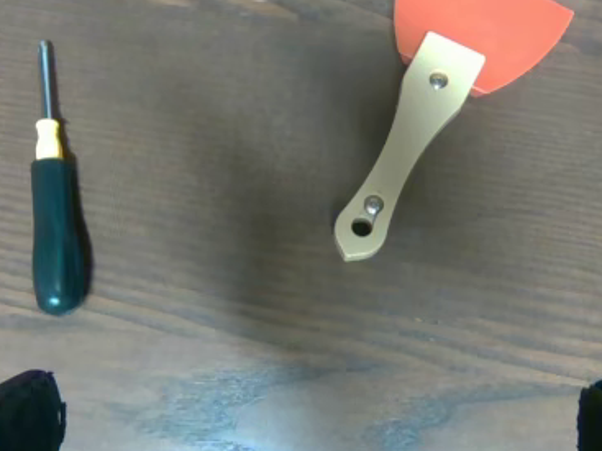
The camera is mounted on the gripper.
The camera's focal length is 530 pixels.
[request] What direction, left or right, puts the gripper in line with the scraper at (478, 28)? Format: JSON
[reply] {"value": "right"}
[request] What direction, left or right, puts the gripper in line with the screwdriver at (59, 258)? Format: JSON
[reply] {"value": "left"}
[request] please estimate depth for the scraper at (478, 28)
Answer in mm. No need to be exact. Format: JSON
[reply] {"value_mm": 290}
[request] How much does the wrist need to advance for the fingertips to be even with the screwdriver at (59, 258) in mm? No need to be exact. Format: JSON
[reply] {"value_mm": 144}
